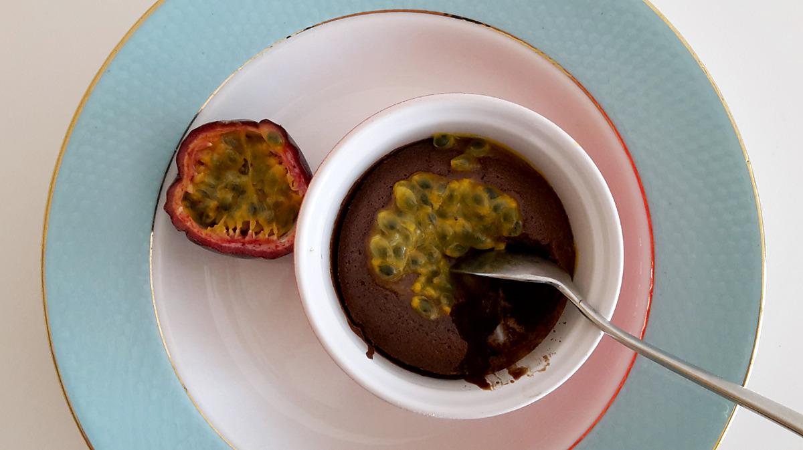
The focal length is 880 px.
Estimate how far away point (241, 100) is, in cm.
27.9
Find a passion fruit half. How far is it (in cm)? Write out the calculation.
Pixel: (238, 188)
Endpoints: (209, 124), (272, 258)
Size in pixels = sqrt((272 - 209)^2 + (258 - 124)^2) = 148 px
Actual size ≈ 4.7 cm
Depth = focal length * actual size / size in pixels = 880 * 4.7 / 148 = 27.9 cm
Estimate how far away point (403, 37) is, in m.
0.28
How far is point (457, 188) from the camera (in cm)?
25.9
